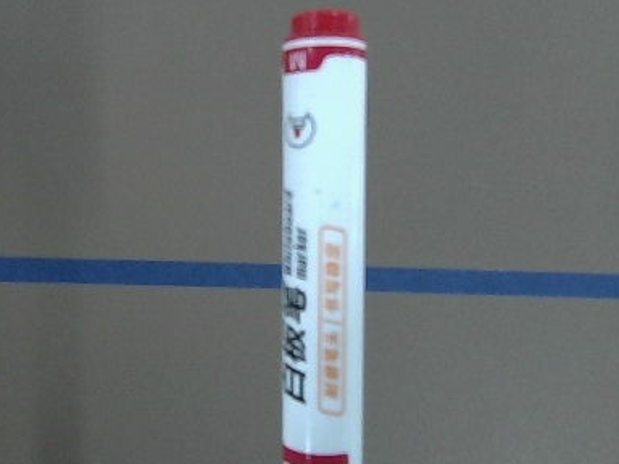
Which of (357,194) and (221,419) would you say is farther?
(221,419)

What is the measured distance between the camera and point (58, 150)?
28.5 centimetres

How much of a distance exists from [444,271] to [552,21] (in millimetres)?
108

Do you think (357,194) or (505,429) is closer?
(357,194)

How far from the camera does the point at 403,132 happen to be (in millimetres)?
298

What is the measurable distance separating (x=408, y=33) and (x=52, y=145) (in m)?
0.146

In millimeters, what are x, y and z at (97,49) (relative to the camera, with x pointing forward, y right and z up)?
(282, -82, 71)

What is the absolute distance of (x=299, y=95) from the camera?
0.398 ft

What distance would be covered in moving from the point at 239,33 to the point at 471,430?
186 millimetres

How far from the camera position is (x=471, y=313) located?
30.8 cm

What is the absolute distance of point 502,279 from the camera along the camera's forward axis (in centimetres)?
30.8

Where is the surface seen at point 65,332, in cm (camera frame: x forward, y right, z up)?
(29.2, -9.6, -4.0)

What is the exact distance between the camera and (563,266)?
1.017 feet

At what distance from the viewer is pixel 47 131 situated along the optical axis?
28.4 centimetres

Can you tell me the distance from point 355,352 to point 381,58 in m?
0.191

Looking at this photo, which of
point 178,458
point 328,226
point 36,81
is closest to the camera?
point 328,226

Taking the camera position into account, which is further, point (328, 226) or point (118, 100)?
point (118, 100)

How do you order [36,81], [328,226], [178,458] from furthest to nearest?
1. [178,458]
2. [36,81]
3. [328,226]

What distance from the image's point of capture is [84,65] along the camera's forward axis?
28.2 centimetres

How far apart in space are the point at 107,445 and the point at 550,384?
181 millimetres

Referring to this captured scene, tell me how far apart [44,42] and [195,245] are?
98mm

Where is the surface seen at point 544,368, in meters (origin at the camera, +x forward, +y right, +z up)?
(0.313, 0.095, -0.055)

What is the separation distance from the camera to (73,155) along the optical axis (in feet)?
0.936
